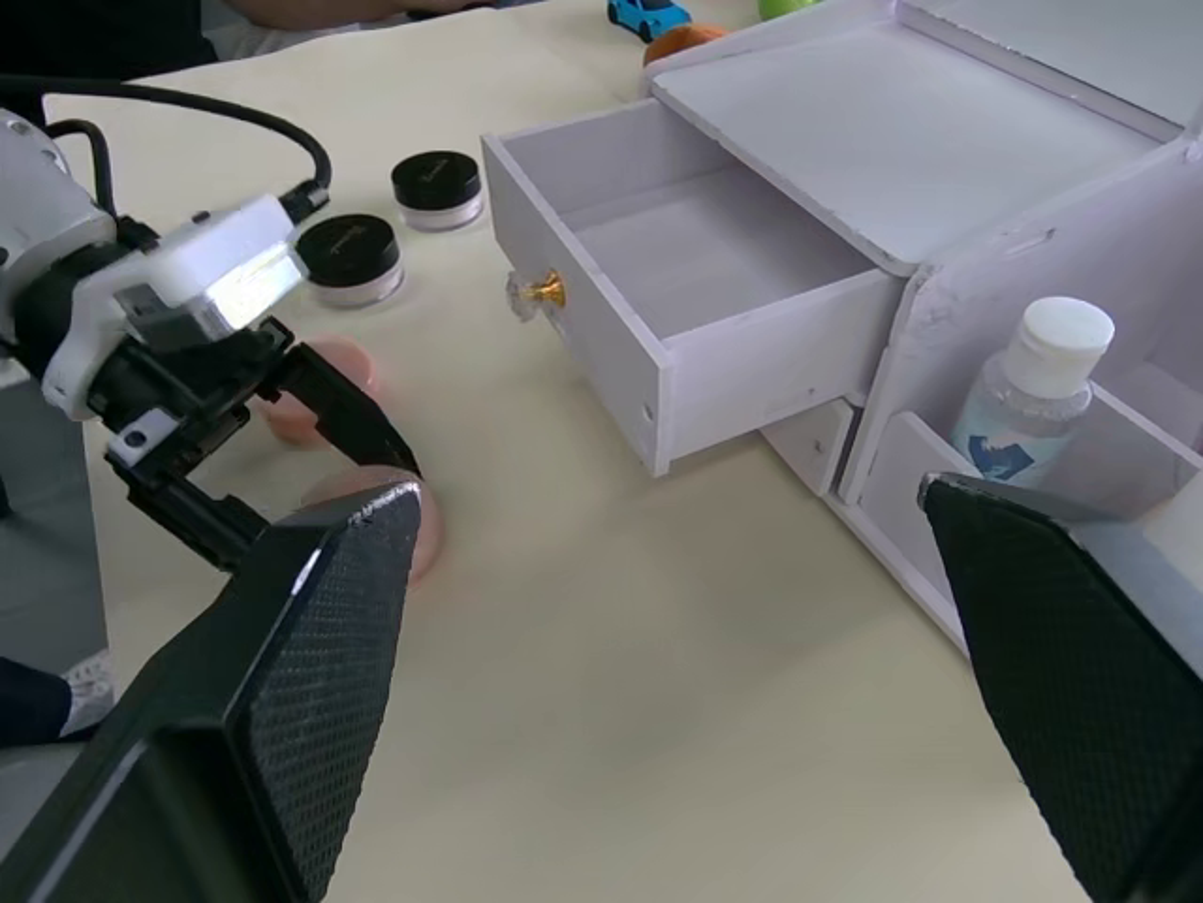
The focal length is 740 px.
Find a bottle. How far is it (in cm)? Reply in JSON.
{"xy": [1029, 396], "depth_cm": 20.6}
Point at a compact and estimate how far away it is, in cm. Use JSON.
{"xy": [348, 253], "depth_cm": 38.9}
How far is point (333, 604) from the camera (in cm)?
7.2
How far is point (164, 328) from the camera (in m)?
0.203
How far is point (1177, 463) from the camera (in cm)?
17.9
